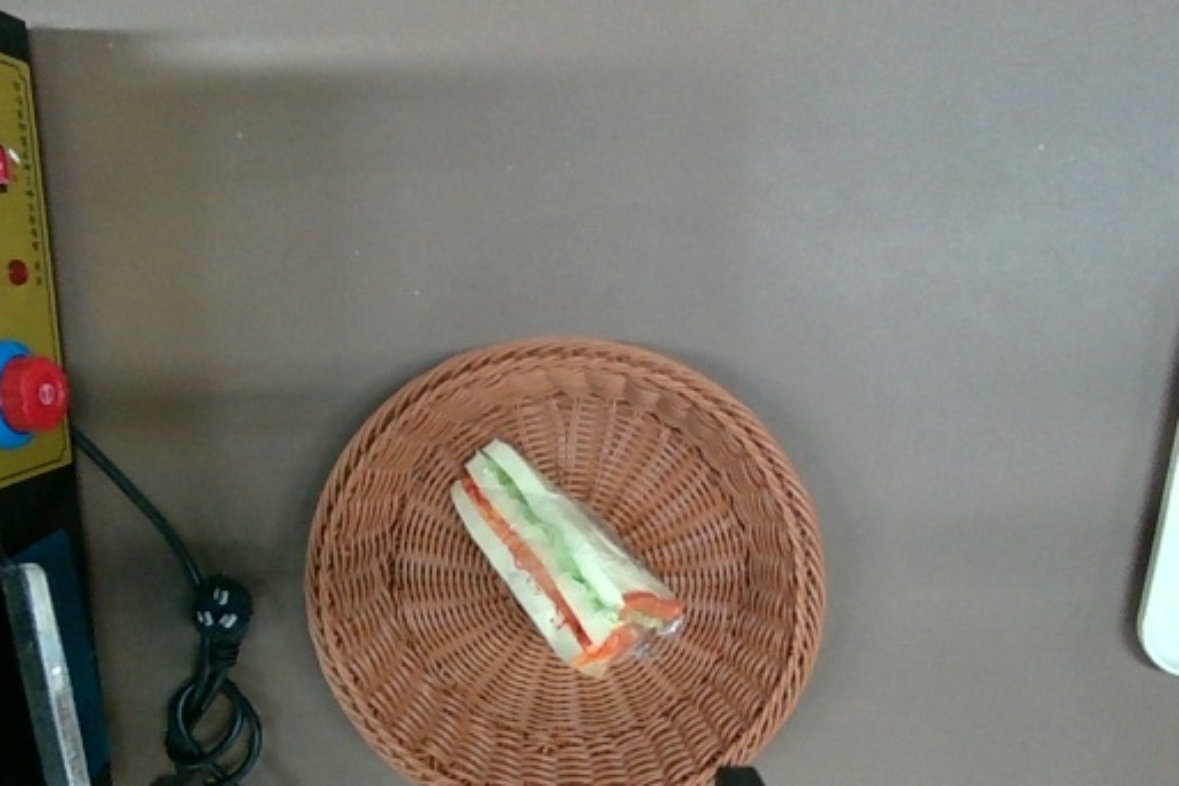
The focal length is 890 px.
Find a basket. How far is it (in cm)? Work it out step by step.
Pixel: (424, 718)
Edges: (306, 584), (823, 584)
Size in the image = 823 − 306 = 517 px
Actual size ≈ 29.2 cm
Depth = focal length × actual size / size in the image = 890 × 29.2 / 517 = 50.3 cm
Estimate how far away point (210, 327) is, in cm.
53.7
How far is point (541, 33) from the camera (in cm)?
50.6
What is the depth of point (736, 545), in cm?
53.8
